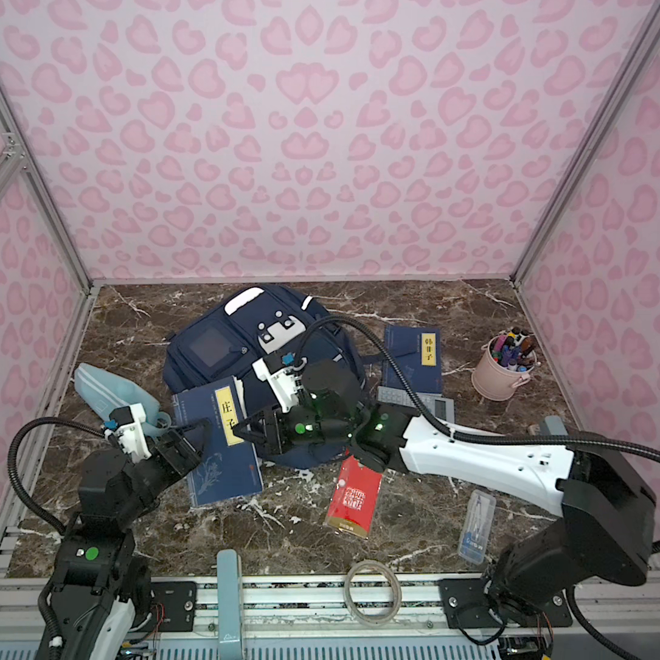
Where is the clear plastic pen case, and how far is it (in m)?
(475, 533), 0.807 m
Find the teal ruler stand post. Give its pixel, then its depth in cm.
(230, 564), 74.0 cm
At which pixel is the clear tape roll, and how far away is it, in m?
(398, 592), 0.742 m
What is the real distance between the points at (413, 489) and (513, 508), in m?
0.18
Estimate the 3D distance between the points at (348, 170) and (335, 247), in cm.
22.3
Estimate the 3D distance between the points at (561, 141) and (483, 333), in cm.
45.2
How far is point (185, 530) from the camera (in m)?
0.83
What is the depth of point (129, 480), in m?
0.62
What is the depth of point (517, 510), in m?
0.85
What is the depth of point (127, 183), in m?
1.05
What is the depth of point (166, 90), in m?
0.90
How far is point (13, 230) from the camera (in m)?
0.97
